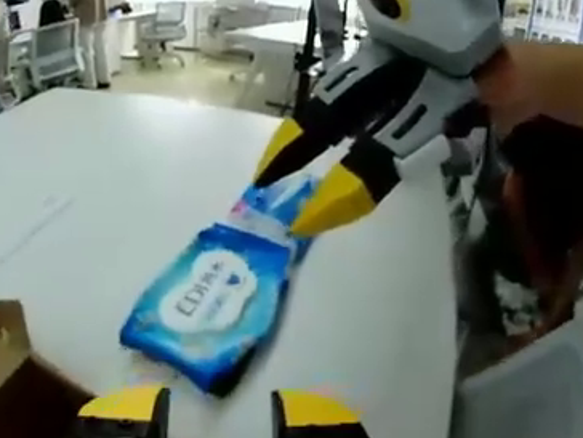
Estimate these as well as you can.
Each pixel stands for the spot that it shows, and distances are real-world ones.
Pixel [250, 414] and pixel [18, 140] sit about 76.8cm from each other.
Pixel [85, 10] and pixel [106, 382] sit about 327.4cm from each other.
Pixel [450, 84] and pixel [213, 2] sit about 492.9cm from each other.
Of pixel [88, 381] and pixel [450, 84], the lower depth value goes to pixel [450, 84].
The distance between the lens and pixel [213, 2] is 395.7cm.
The camera depth at pixel [250, 414] is 26.2cm.
